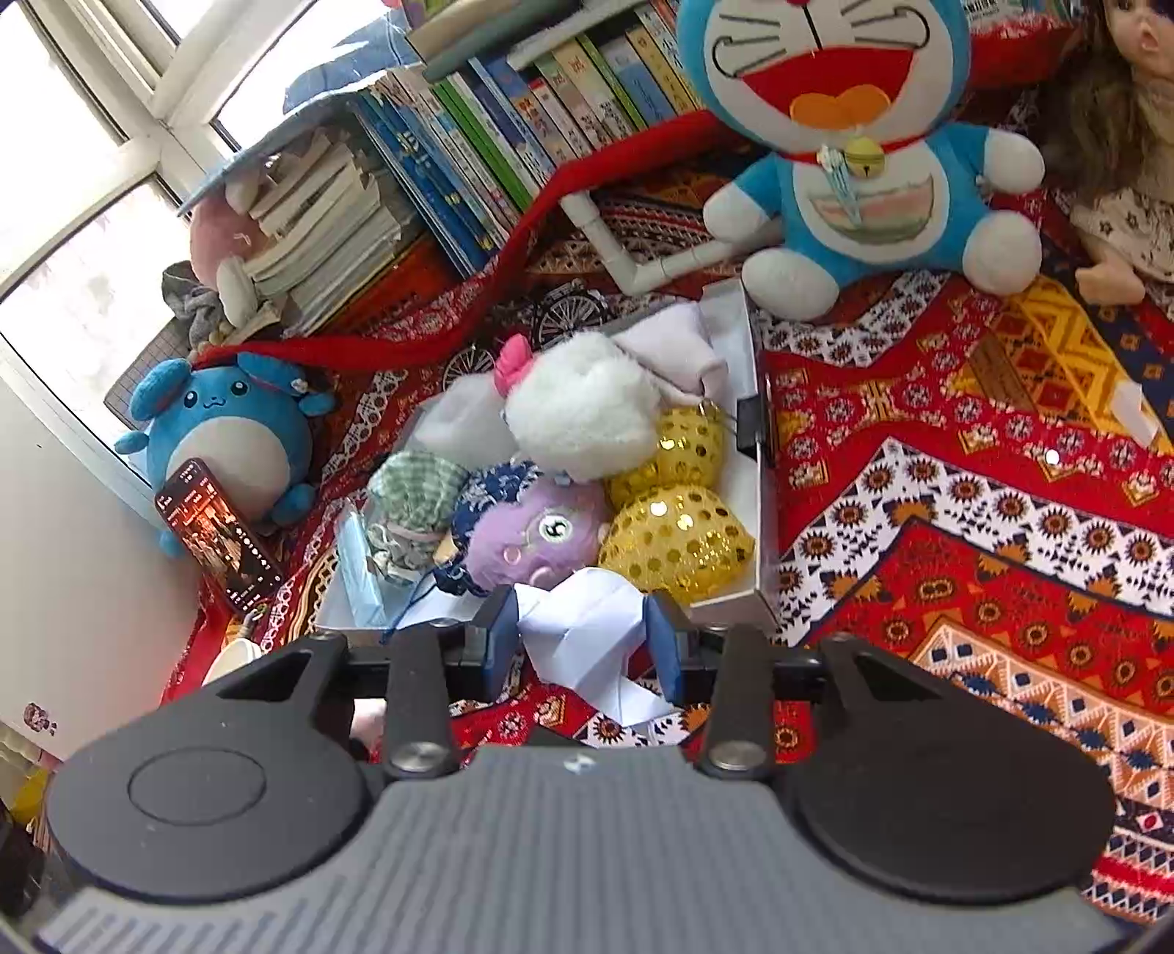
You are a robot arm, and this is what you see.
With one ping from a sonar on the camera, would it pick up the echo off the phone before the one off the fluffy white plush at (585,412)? no
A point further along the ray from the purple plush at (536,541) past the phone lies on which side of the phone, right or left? left
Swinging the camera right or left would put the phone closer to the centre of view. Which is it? left
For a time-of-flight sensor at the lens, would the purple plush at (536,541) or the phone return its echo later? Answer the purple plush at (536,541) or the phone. the phone
